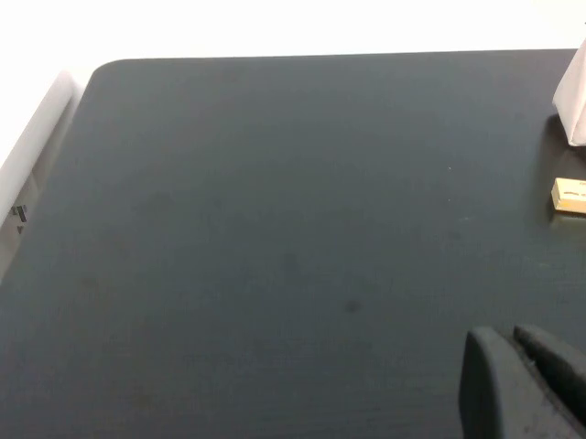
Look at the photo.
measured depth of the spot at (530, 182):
0.378 m
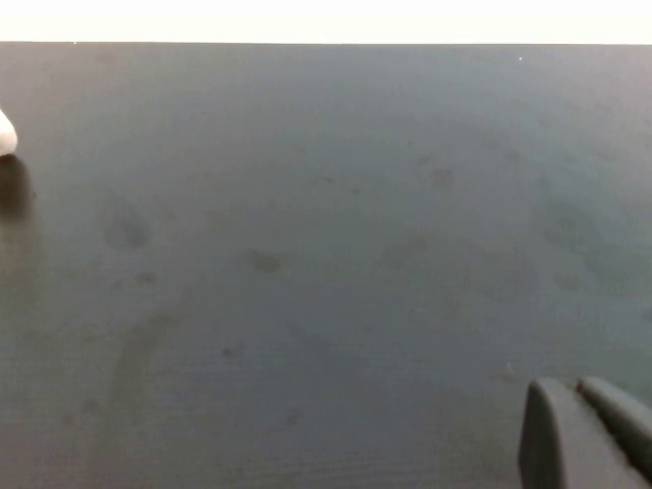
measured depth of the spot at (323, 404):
0.274 m
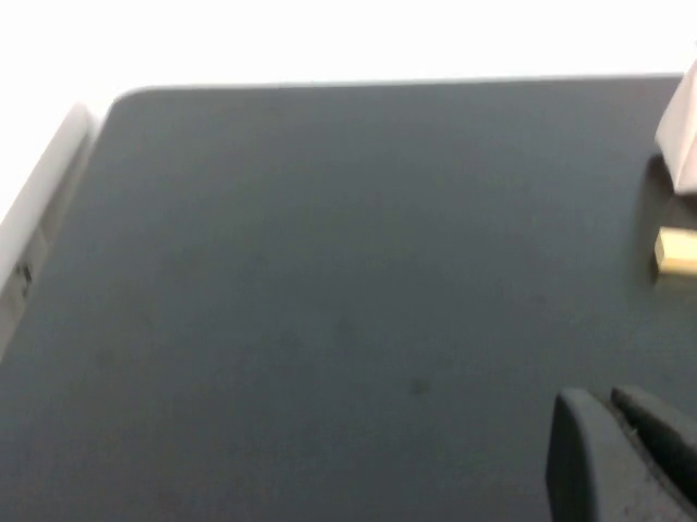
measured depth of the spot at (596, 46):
0.538 m
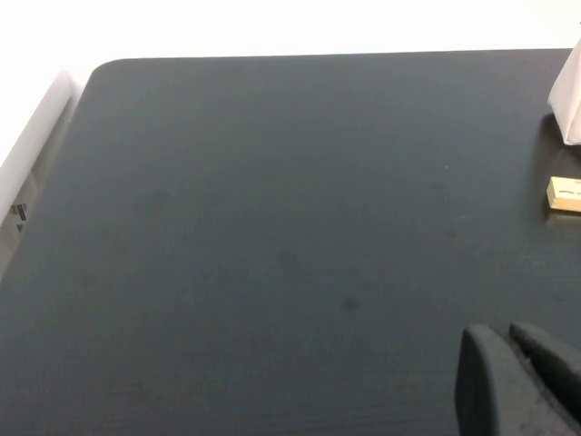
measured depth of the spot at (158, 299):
0.300 m
